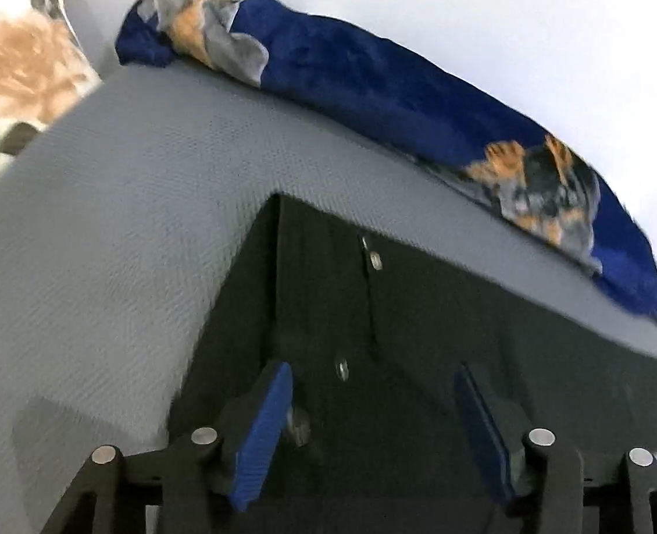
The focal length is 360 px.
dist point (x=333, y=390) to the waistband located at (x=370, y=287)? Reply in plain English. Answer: Going straight from point (x=333, y=390) to the waistband located at (x=370, y=287) covers 8.9 cm.
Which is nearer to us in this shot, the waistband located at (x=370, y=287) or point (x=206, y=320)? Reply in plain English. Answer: Of the waistband located at (x=370, y=287) and point (x=206, y=320), nearest the camera position is point (x=206, y=320).
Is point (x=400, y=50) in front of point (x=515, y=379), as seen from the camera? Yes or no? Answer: no
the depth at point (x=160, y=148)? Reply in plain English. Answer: The distance from the camera to point (x=160, y=148) is 26.2 cm.
